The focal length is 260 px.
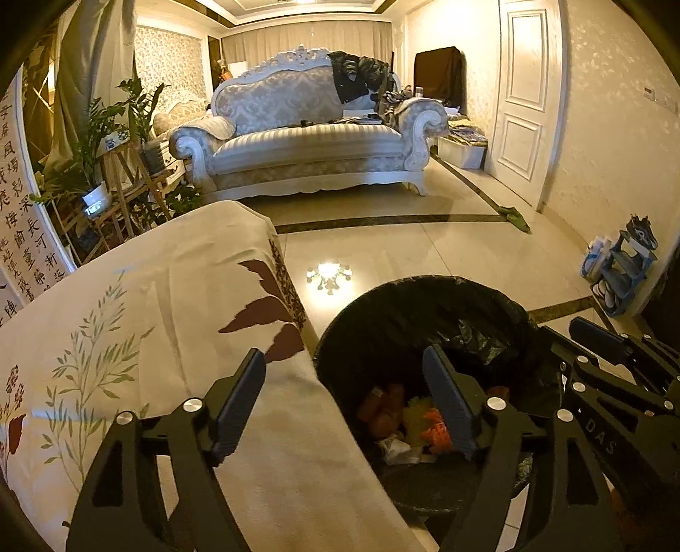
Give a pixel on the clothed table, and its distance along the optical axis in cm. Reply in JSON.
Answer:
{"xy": [140, 306], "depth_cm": 20.6}

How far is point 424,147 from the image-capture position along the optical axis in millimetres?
1579

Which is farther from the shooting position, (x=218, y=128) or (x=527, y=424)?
(x=218, y=128)

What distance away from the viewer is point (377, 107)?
69.84 inches

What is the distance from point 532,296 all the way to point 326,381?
1.230 m

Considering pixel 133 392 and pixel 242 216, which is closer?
pixel 133 392

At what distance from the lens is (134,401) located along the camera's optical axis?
133mm

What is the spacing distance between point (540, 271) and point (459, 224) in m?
0.599

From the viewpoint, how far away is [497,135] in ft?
6.428

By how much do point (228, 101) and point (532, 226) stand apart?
262.3cm

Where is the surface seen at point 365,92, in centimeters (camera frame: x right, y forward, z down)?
(20.1, 176.6, -152.1)

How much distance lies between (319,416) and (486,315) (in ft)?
0.822

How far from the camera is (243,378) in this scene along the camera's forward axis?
0.290ft

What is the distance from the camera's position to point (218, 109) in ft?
5.830

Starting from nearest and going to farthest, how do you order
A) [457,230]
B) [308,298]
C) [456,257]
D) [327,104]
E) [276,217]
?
1. [308,298]
2. [456,257]
3. [457,230]
4. [276,217]
5. [327,104]

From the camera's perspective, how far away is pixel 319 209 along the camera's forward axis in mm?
1684

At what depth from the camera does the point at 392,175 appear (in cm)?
169.9

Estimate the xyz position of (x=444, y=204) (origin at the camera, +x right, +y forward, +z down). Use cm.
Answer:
(74.7, 172.5, -52.2)
